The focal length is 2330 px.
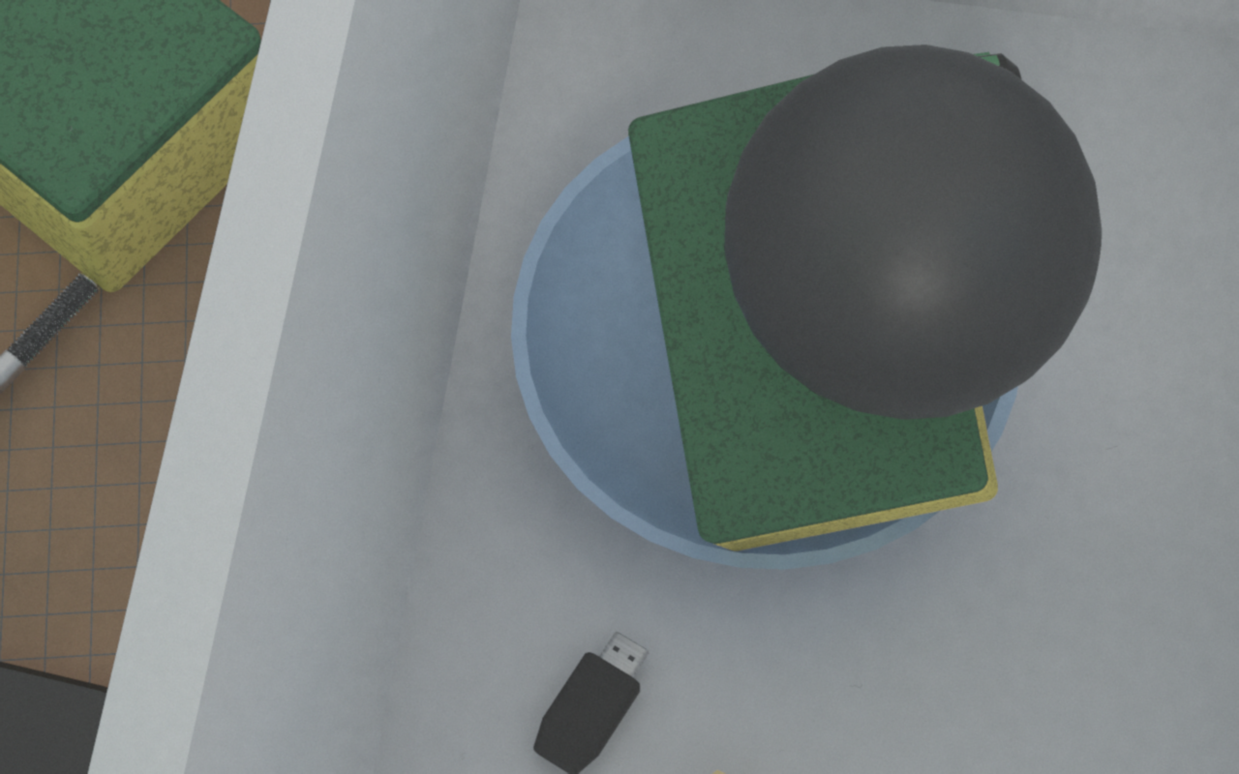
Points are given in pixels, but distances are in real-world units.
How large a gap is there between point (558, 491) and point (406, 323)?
7.3cm

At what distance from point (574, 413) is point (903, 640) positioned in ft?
0.269

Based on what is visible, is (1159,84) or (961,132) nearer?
(961,132)

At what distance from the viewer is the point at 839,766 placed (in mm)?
469

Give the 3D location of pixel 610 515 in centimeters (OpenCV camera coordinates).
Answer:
(-0.2, 2.5, 46.1)

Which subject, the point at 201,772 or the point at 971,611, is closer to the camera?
the point at 201,772

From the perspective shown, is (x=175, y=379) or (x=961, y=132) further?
(x=175, y=379)

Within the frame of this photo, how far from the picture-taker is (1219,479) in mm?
492

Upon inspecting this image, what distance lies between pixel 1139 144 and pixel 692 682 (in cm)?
16.0

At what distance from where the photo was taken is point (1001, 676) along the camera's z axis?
47.6 cm

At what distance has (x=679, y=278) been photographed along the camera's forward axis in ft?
1.483

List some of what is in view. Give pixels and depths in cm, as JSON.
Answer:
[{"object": "bolt", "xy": [45, 328], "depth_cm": 50.3}]

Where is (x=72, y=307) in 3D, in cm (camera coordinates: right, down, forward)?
(-11.9, -1.7, 50.6)

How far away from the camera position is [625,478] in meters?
0.481

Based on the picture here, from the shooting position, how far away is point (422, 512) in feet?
1.605

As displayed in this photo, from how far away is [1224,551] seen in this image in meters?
0.486

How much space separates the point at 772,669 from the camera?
477mm

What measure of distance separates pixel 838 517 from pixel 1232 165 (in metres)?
0.146
